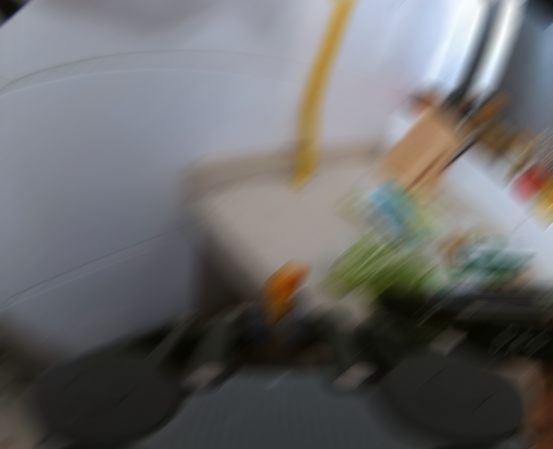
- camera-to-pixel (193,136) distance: 279mm
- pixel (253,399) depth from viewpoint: 50mm
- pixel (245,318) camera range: 103mm
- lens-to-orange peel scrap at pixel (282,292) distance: 153mm
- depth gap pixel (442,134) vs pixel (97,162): 234mm
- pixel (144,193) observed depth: 280mm
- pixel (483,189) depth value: 492mm
